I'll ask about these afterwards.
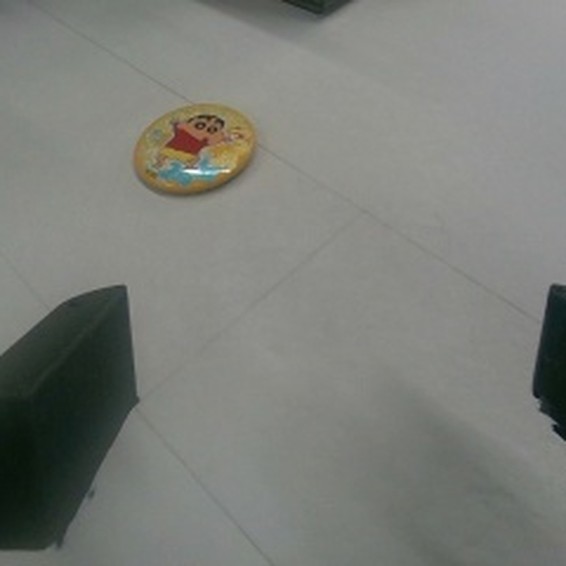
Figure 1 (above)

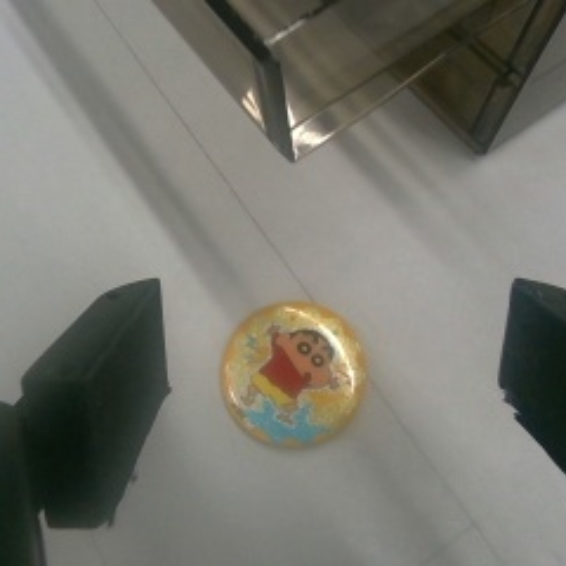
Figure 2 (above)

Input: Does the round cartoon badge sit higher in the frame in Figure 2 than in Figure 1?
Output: no
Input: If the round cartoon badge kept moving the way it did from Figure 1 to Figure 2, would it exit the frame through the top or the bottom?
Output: the bottom
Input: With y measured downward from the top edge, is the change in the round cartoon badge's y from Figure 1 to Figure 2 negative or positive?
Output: positive
